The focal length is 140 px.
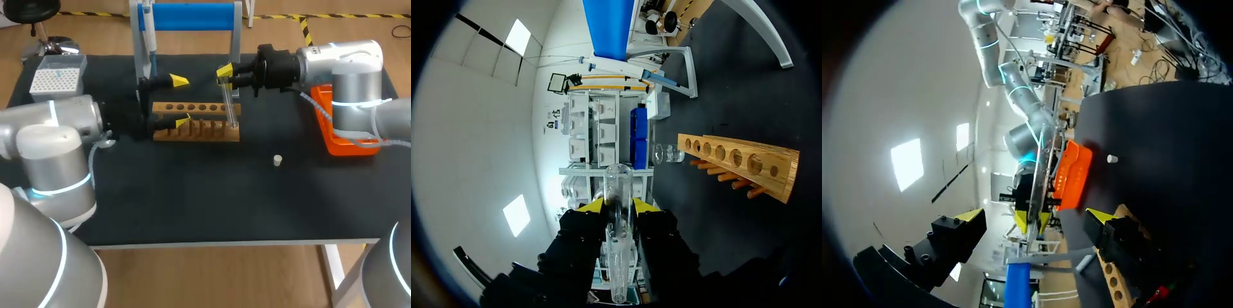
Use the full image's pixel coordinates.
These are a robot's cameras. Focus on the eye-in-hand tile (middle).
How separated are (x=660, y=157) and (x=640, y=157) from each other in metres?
1.412

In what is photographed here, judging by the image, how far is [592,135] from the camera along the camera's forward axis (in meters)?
2.211

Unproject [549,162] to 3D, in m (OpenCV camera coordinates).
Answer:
(-1.354, 0.243, 2.400)

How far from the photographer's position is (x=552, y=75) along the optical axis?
1442 millimetres

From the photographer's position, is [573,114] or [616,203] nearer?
[616,203]

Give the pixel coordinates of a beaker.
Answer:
[666,153]

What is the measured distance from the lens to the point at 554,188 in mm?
2484

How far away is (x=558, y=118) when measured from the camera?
2.282 meters

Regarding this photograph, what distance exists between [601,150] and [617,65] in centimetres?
158.9

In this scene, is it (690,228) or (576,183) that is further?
(576,183)

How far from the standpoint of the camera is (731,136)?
19.5 cm

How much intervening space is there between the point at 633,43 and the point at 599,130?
195.5 centimetres

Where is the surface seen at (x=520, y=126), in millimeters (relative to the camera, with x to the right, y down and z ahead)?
(-1748, -413, 1888)

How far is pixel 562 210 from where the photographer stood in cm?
256.3

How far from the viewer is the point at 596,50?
0.226 m

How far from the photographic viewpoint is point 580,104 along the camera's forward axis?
175.9 centimetres

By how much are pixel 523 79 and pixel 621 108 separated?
76.27 inches

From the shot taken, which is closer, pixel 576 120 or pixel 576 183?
pixel 576 120
